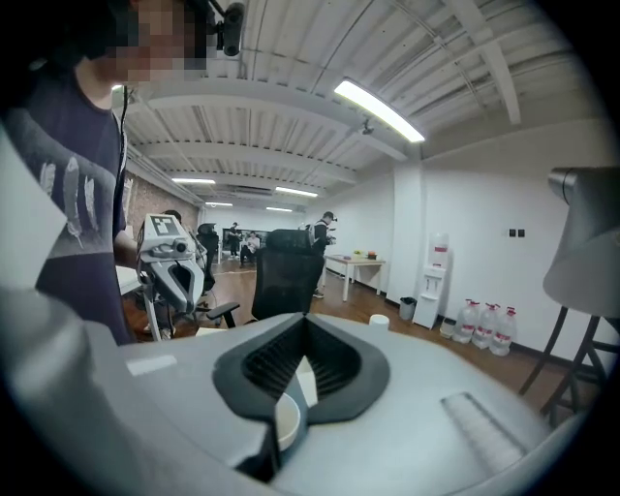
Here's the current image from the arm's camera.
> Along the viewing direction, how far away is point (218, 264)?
444 centimeters.
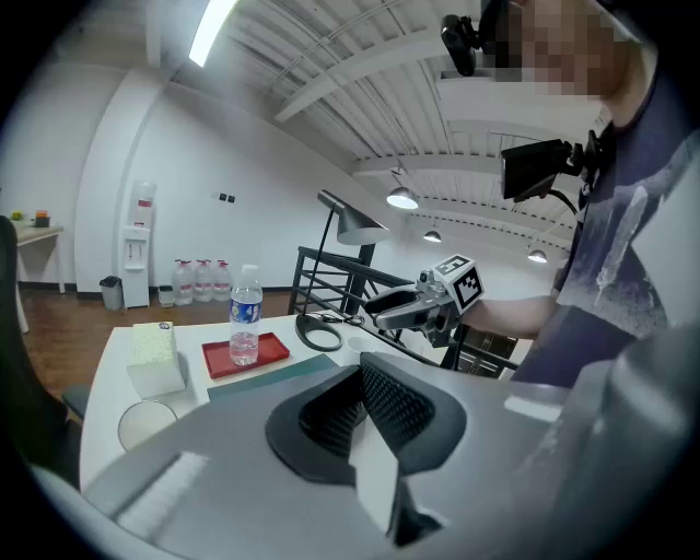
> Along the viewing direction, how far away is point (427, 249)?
420 centimeters.
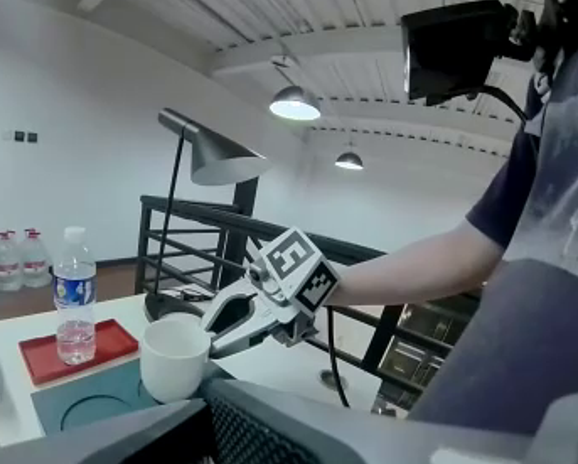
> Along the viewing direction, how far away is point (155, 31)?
211 centimeters.
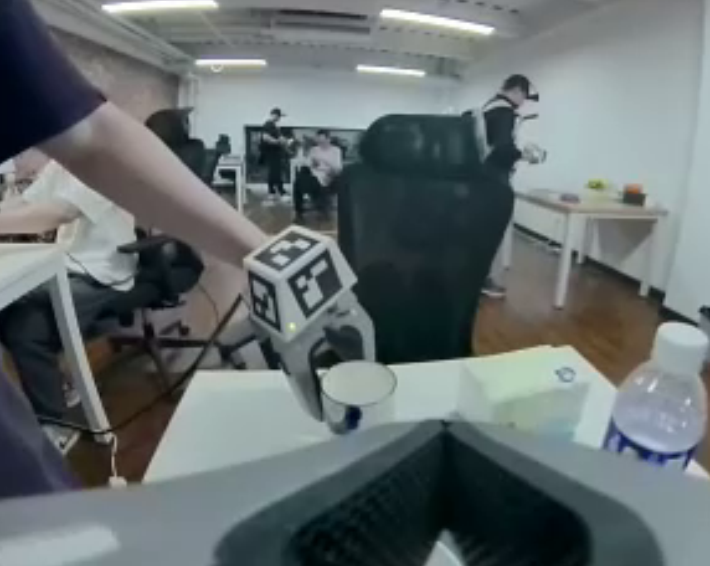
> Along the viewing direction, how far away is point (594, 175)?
294 centimeters.
